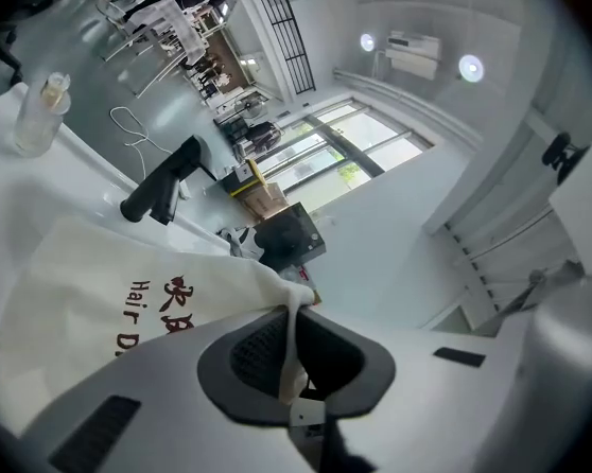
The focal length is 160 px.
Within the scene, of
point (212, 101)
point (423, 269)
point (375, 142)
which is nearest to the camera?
point (423, 269)

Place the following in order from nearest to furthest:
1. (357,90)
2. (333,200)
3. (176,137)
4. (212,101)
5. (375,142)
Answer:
(176,137) → (333,200) → (375,142) → (357,90) → (212,101)

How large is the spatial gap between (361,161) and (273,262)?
291.0 cm

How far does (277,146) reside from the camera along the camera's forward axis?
12.998ft

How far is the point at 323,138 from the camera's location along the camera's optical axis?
3.746m

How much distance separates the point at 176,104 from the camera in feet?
5.024

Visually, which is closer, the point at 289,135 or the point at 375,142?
the point at 375,142

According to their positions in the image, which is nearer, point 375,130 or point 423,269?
point 423,269

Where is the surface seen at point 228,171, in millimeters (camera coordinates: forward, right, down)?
(2563, -1189, -1153)

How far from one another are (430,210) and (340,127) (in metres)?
3.236

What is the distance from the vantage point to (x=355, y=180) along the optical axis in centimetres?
307.9

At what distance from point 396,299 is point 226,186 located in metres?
2.799

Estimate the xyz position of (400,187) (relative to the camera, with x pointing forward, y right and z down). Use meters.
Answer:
(2.410, 1.800, -0.830)

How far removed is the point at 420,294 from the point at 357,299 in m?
0.878

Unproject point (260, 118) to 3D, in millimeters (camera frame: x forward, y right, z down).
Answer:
(4451, -1152, -3914)

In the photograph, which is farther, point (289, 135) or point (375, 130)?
point (289, 135)

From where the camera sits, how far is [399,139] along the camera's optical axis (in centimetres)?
318.6

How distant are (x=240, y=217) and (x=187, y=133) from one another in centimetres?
137.7

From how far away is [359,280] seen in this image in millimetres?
2100

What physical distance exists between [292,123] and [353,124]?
6.090 feet

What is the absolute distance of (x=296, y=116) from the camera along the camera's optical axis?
4.156 metres

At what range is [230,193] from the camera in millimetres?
2168

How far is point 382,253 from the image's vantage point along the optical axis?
214.0cm
